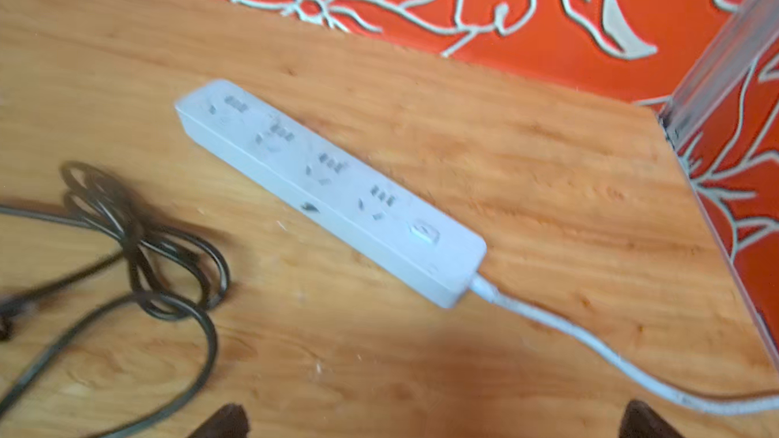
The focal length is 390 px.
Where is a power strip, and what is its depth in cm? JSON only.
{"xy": [343, 195], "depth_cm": 25.4}
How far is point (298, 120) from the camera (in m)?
0.325
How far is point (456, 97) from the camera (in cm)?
39.9
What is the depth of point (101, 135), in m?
0.271
